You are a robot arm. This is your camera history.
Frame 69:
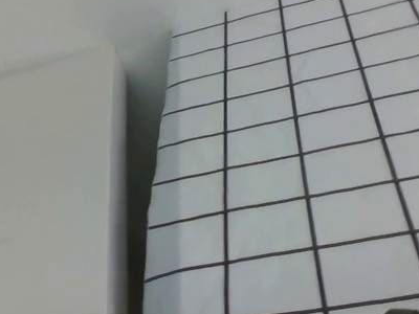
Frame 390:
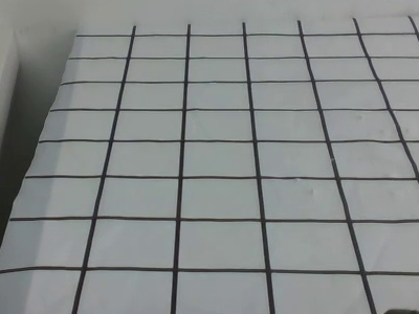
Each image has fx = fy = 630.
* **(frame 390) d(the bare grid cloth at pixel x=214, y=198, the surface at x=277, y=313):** 9.7 cm.
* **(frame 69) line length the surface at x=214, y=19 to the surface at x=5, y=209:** 26.8 cm.
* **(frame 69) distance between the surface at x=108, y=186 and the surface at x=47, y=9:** 23.4 cm.
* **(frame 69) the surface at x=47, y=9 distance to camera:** 60.4 cm.
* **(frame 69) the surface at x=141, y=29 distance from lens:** 62.0 cm.
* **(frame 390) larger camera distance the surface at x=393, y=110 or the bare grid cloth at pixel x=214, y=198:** The surface at x=393, y=110.
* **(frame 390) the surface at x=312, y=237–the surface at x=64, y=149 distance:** 18.4 cm.
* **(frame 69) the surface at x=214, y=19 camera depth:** 60.4 cm.
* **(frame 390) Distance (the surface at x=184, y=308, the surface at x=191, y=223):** 6.6 cm.
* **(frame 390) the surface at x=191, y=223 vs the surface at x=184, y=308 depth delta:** 5.3 cm.
